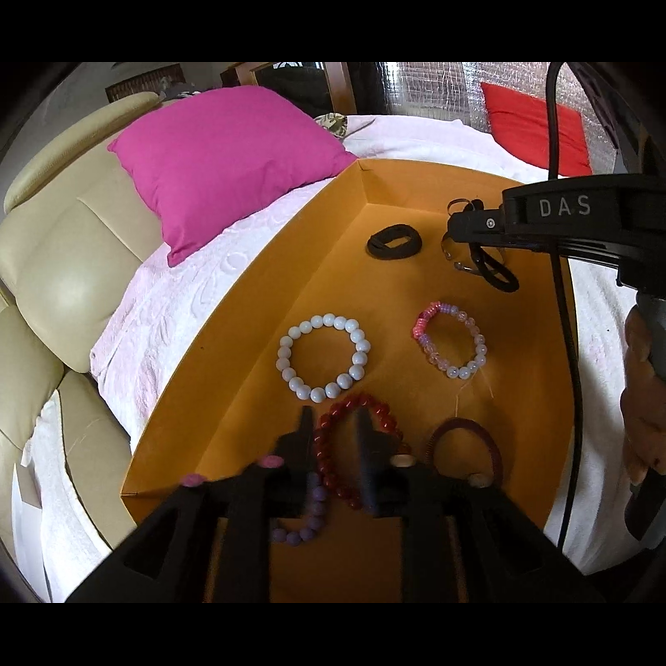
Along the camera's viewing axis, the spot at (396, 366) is 15.8 centimetres out.
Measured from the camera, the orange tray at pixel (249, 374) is 18.2 centimetres away.
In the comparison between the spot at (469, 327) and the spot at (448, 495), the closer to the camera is the spot at (448, 495).
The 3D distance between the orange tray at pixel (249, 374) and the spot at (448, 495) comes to 15.6 centimetres.
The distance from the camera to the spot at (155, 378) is 21.2 centimetres.
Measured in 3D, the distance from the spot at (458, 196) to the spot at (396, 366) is 19.2 centimetres.
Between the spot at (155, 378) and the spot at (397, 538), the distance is 24.9 centimetres.
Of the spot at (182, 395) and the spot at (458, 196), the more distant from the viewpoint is the spot at (458, 196).
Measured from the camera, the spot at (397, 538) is 10.9 centimetres away.
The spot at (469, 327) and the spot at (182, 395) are 18.9 centimetres apart.
